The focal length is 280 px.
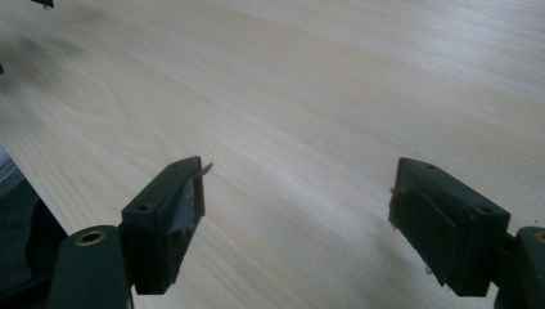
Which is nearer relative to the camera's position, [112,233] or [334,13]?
[112,233]

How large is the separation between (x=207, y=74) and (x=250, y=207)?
105 millimetres

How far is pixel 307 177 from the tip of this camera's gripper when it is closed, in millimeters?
30

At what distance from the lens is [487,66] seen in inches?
5.98

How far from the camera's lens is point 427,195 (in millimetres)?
77

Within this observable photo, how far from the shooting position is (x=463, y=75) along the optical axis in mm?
152

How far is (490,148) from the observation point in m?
0.129

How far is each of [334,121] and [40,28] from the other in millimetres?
310

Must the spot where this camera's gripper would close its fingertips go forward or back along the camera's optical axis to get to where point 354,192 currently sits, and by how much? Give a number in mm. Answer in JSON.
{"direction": "forward", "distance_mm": 20}

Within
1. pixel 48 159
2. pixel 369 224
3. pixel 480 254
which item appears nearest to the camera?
pixel 480 254

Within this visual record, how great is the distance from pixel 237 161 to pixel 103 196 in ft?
0.262

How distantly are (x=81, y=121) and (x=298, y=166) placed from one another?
159mm

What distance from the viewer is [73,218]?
0.509 feet

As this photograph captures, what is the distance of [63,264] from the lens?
0.056m

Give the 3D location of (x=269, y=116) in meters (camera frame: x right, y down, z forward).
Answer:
(-0.002, -0.022, 0.165)

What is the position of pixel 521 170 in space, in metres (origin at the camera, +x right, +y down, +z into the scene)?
(0.109, 0.007, 0.122)

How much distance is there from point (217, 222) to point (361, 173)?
0.075 m

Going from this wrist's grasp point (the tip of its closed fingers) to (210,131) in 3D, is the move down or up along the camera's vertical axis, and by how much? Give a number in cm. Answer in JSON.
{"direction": "up", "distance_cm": 2.0}

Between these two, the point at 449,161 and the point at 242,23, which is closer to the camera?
the point at 449,161

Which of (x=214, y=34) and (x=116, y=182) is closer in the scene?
(x=116, y=182)

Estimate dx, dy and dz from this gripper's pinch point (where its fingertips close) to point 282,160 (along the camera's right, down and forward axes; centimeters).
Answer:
(-0.3, -0.3, 3.6)

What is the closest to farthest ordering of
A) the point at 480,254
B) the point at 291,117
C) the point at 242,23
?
1. the point at 480,254
2. the point at 291,117
3. the point at 242,23

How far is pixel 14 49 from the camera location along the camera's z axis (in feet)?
0.867

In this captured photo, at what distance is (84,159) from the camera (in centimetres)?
17.6

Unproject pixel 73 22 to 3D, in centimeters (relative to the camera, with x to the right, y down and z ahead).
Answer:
(-19.3, -12.8, 27.1)

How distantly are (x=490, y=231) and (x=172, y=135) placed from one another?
6.21 inches

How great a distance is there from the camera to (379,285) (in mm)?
111
